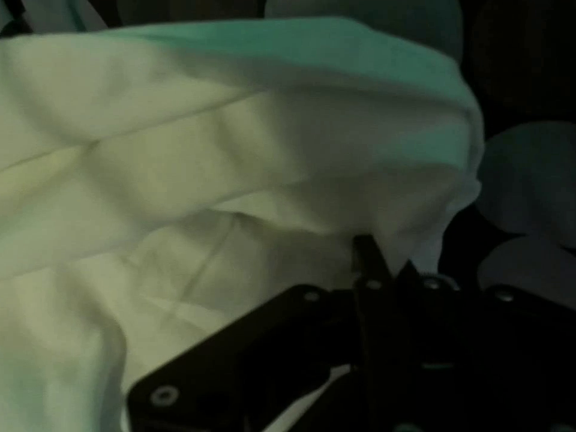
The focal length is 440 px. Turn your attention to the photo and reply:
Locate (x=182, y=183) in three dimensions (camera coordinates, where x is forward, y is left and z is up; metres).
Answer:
(0.147, 0.035, 0.011)

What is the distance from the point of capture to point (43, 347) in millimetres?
151

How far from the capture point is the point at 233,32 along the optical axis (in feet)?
0.470

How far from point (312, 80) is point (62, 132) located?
0.086 m

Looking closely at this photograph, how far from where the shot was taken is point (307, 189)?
15.1 cm

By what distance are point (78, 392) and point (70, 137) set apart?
0.085 meters

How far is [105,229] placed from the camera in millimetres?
149

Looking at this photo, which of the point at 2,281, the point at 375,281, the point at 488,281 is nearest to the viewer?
the point at 375,281

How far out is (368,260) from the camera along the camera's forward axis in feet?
0.469

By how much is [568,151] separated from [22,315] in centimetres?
21.0

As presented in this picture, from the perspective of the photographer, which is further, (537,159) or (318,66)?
(537,159)

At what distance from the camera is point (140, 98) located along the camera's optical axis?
141 millimetres

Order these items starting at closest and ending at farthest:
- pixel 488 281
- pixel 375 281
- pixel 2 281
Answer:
pixel 375 281, pixel 2 281, pixel 488 281

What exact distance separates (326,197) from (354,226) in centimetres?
1.4

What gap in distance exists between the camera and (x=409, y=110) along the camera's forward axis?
138 mm

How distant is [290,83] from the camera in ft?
0.444

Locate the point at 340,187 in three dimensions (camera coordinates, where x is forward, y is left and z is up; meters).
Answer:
(0.150, -0.018, 0.010)

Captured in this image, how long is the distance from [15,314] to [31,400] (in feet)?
0.098

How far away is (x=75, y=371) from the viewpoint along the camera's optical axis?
148 mm

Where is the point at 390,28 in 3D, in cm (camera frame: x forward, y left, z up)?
(18.1, -4.2, 7.7)

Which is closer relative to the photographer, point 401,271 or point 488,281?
point 401,271

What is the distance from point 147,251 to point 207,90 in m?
0.060

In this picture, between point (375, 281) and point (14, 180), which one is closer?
point (375, 281)
